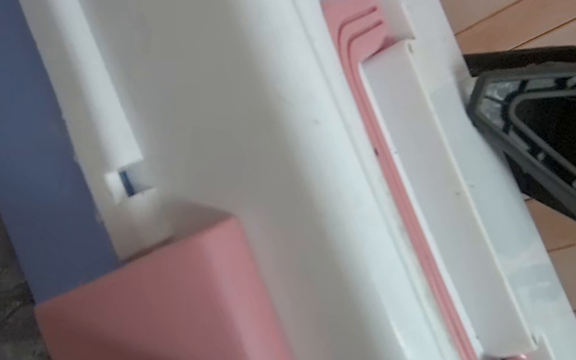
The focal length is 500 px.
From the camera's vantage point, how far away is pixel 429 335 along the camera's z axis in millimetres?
104

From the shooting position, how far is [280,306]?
10.8 cm

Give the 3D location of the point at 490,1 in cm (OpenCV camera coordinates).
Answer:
(28.6, -23.8, 72.4)

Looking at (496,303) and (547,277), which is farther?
(547,277)

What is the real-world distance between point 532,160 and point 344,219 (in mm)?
118

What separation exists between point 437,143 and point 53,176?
11.3cm

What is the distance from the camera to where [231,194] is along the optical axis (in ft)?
0.358

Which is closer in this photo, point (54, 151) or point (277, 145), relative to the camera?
point (277, 145)

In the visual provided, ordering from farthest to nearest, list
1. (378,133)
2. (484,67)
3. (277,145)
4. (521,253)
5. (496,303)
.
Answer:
1. (484,67)
2. (521,253)
3. (496,303)
4. (378,133)
5. (277,145)

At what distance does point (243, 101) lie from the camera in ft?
0.339

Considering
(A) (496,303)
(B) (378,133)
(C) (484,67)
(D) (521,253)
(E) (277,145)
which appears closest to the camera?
(E) (277,145)

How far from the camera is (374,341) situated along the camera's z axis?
0.332 feet

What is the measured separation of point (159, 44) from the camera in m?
0.110

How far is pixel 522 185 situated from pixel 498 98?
4.8 cm

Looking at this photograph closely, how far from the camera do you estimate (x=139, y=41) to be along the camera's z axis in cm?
11.2

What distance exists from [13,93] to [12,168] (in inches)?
0.91

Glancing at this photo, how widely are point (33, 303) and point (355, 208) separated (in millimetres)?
126

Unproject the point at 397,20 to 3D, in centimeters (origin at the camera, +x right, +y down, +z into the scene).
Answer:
(3.5, -4.8, 16.2)

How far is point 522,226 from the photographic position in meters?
0.190

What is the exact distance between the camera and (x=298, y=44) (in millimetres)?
101

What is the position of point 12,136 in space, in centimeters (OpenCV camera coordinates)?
(-8.5, -1.3, 14.9)

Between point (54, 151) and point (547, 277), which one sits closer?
point (54, 151)

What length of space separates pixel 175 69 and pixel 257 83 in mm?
21
